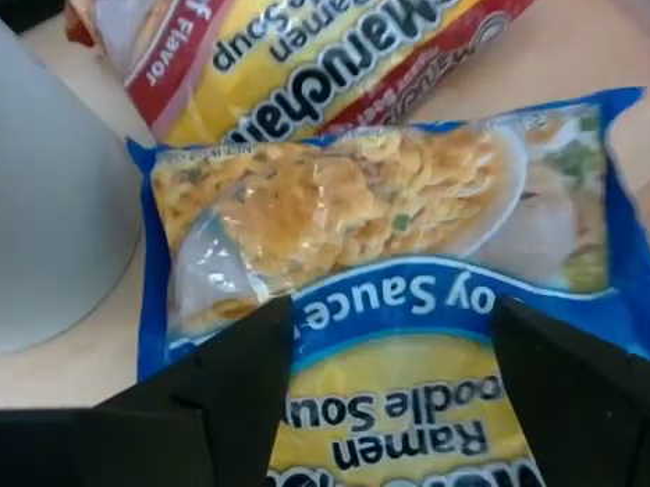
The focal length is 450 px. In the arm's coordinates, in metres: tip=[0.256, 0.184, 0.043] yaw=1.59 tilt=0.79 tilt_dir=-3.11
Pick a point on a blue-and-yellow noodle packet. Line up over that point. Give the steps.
Blue-and-yellow noodle packet: at (404, 320)
Spot straight below the gripper: (392, 320)
Gap right in the image ~ 0.003 m
Gap up in the image ~ 0.001 m
Image right, in the arm's axes = (cos(yaw), sin(yaw)) = (cos(1.59), sin(1.59)) = (-0.019, 1.000)
Image up, in the arm's axes = (-sin(yaw), cos(yaw)) = (-1.000, -0.019)
Move = gap right * image right + gap up * image up = 0.003 * (-0.019, 1.000) + 0.001 * (-1.000, -0.019) = (-0.001, 0.003) m
Goal = tip + move = (0.256, 0.184) + (-0.001, 0.003) = (0.255, 0.187) m
Length of the move = sqrt((-0.001)**2 + 0.003**2) = 0.003 m
Lined up before moving (within 0.02 m)? 0.003 < 0.02, so yes
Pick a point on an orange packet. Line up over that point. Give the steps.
Orange packet: at (305, 49)
Spot straight below the gripper: (392, 320)
Gap right in the image ~ -0.025 m
Gap up in the image ~ 0.089 m
Image right, in the arm's axes = (cos(yaw), sin(yaw)) = (cos(1.59), sin(1.59)) = (-0.019, 1.000)
Image up, in the arm's axes = (-sin(yaw), cos(yaw)) = (-1.000, -0.019)
Move = gap right * image right + gap up * image up = -0.025 * (-0.019, 1.000) + 0.089 * (-1.000, -0.019) = (-0.089, -0.027) m
Goal = tip + move = (0.256, 0.184) + (-0.089, -0.027) = (0.167, 0.157) m
Length of the move = sqrt((-0.089)**2 + (-0.027)**2) = 0.093 m
Lined up before moving (within 0.02 m)? 0.093 >= 0.02, so no
